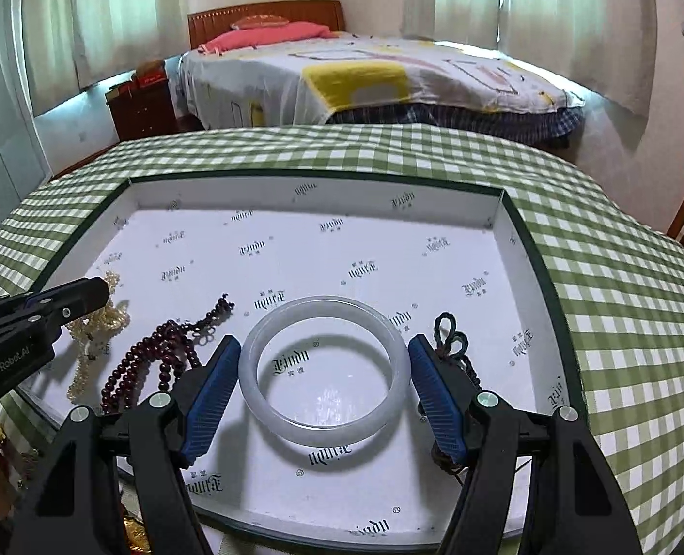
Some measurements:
Looking through the camera, the spot at pixel (501, 377) is about 136 millimetres away.
From the look of it, the bed near (373, 79) is 457 millimetres from the camera.
Between the spot at pixel (285, 356) and the spot at pixel (174, 397), the one that lies farther from the camera is the spot at pixel (285, 356).
The spot at pixel (396, 110) has a depth from the camera of 517 millimetres.
The camera depth at the spot at pixel (202, 479) is 101 millimetres.
From the camera, the spot at pixel (547, 122) is more distant than the spot at pixel (511, 165) by 498 millimetres.
Taking depth into account, the bed near (373, 79) and the spot at pixel (501, 377) are 524 millimetres apart.
The segment joining the spot at pixel (396, 110) and the spot at pixel (174, 397) has a length of 596 millimetres.
